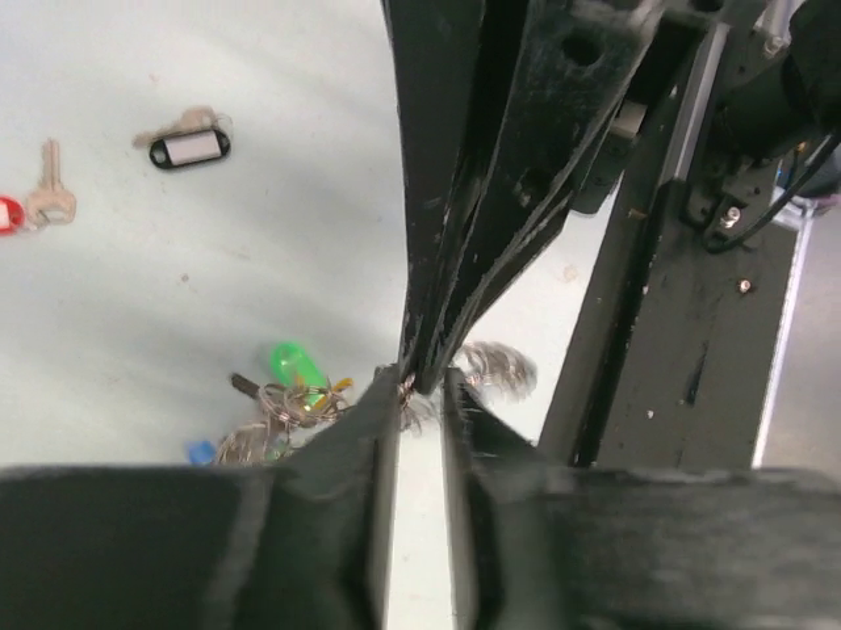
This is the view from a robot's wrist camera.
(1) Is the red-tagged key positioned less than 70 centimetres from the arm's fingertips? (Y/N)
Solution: Y
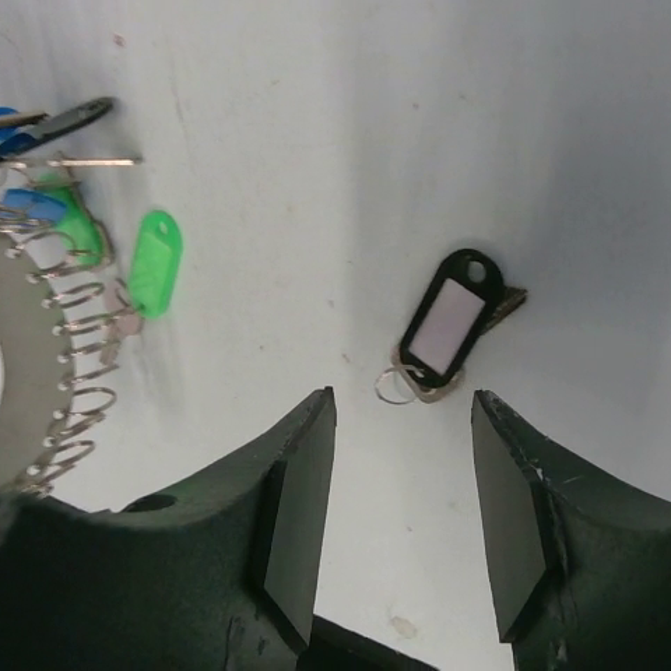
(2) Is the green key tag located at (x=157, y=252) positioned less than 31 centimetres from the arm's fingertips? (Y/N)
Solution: Y
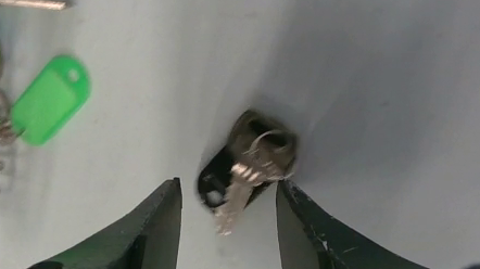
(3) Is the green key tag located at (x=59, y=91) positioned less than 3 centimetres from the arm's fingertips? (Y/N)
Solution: N
